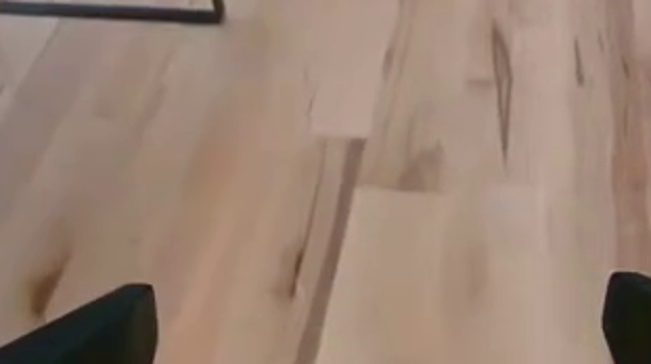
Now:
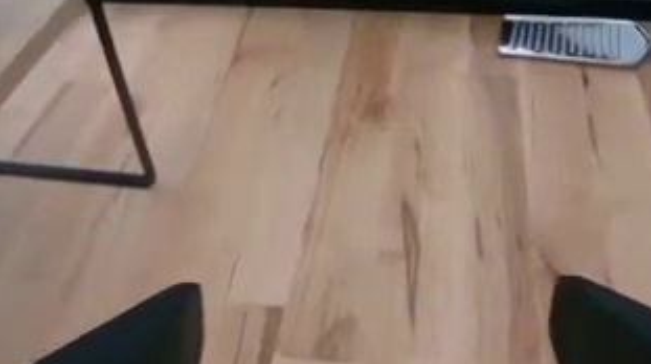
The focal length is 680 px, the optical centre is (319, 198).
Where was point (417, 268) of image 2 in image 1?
[509, 97]
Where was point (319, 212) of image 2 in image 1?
[400, 42]
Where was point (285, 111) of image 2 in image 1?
out of view
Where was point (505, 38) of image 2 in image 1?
out of view
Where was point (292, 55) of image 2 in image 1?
out of view
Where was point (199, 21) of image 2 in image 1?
out of view
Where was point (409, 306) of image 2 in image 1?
[501, 135]
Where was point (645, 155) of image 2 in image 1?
out of view
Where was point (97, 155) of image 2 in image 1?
out of view
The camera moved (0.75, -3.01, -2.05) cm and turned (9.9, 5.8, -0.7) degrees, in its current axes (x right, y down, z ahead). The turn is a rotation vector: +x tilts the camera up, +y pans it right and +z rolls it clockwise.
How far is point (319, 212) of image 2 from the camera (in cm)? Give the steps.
Match in image 1: (400, 42)
Lens distortion: small
Corrected for the turn = (400, 42) rotated by (-9.9, -5.8, 0.7) degrees = (331, 163)
Shift in y = 163 - 212 = -49 px
Pixels from centre = 163 - 198 = -35 px
Depth = (focal length × move down - pixels from centre × move ahead) / shift = (680 × (-3.01) - (-35) × (-2.05)) / (-49) = (-2046.8 - 71.75) / (-49) = -2118.55 / (-49) = 43.2 cm
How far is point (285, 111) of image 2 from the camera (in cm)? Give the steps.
Match in image 1: out of view, so can't triangulate
Depth by eye ≈ 50.7 cm
